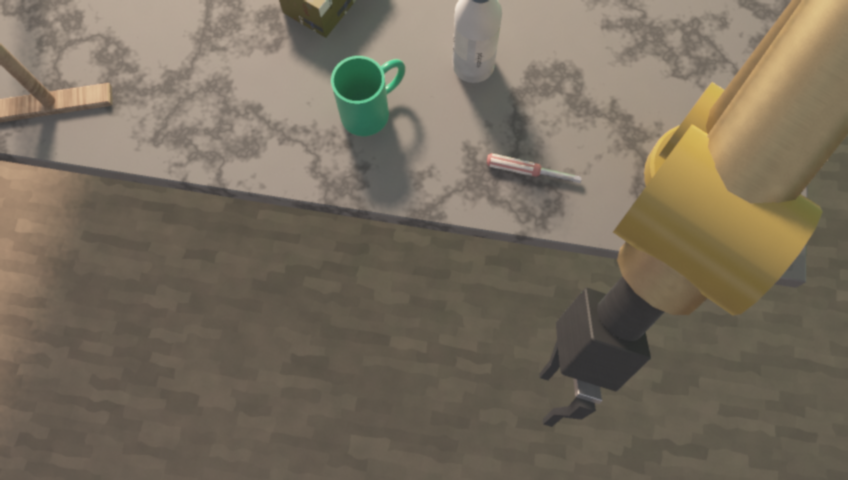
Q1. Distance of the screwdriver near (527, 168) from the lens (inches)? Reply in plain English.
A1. The z-distance from the camera to the screwdriver near (527, 168) is 37.0 inches.

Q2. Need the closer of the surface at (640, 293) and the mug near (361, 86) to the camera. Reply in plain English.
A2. Of the surface at (640, 293) and the mug near (361, 86), the shallower in depth is the surface at (640, 293).

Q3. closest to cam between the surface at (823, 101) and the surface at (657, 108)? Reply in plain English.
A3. Checking the surface at (823, 101) against the surface at (657, 108), the one with less depth is the surface at (823, 101).

